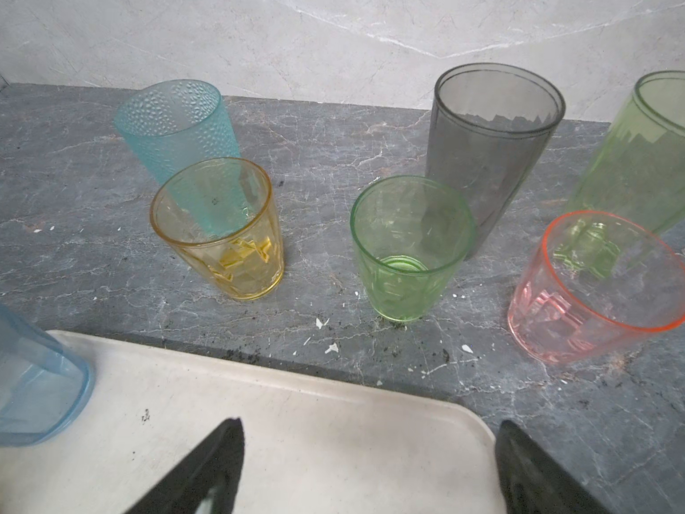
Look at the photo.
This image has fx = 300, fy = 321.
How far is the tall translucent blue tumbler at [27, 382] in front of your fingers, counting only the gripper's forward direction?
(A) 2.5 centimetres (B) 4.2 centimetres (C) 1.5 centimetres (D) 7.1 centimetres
D
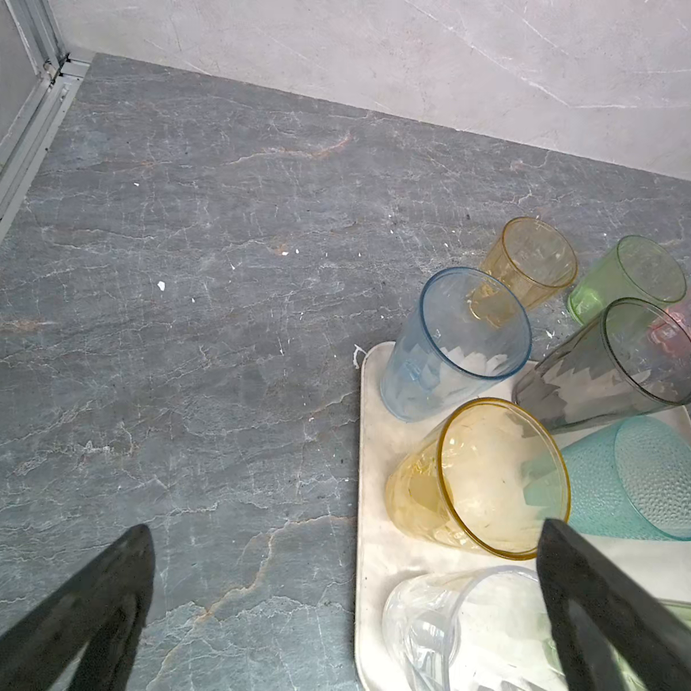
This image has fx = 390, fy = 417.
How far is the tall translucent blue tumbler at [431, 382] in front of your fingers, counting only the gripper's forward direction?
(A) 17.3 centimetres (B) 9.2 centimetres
A
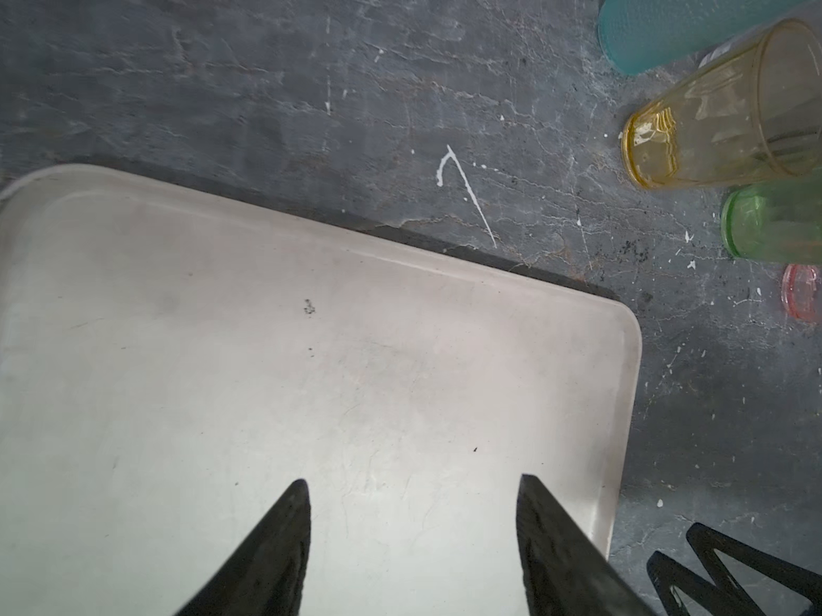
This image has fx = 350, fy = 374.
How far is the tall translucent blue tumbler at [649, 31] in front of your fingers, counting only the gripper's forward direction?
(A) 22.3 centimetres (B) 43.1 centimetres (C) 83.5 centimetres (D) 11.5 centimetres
A
